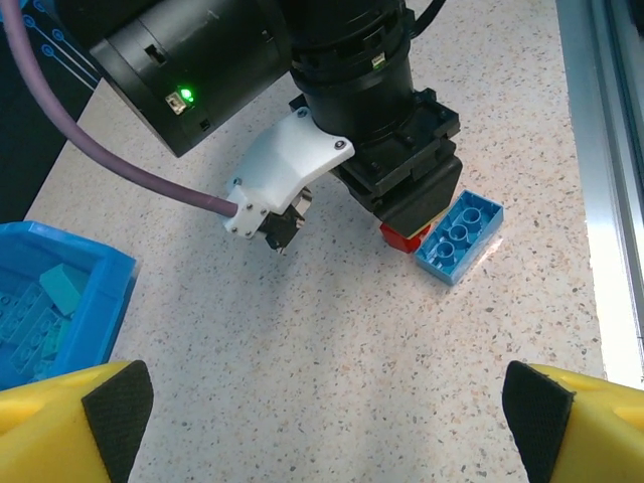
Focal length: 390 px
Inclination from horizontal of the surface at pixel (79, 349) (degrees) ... 90
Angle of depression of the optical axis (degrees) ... 54
